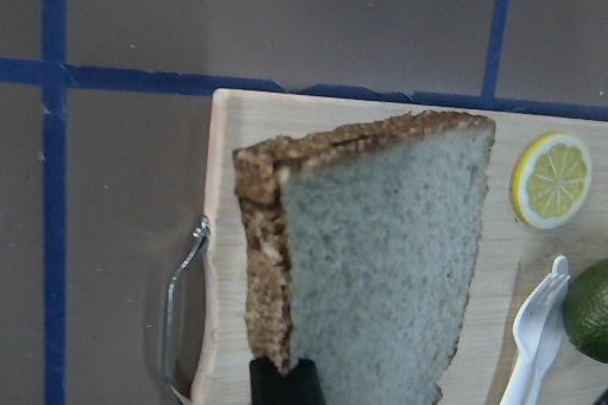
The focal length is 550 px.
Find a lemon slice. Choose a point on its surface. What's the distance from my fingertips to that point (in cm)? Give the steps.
Where the fingertips would meet: at (282, 397), depth ≈ 16.0 cm
Lemon slice: at (550, 179), depth ≈ 32.0 cm
Forward = object depth - fingertip depth = 32.0 - 16.0 = 16.0 cm
Right of the fingertips ≈ 16.7 cm
Down from the fingertips ≈ -6.6 cm
Straight-line distance = √(forward² + right² + down²) = √(16.0² + 16.7² + (-6.6)²) = 24.1 cm
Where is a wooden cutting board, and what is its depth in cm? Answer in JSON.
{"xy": [226, 266], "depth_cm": 26.7}
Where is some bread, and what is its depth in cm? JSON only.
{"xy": [381, 254], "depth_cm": 16.1}
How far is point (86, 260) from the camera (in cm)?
25.8
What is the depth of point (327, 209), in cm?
14.3
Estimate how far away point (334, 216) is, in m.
0.145
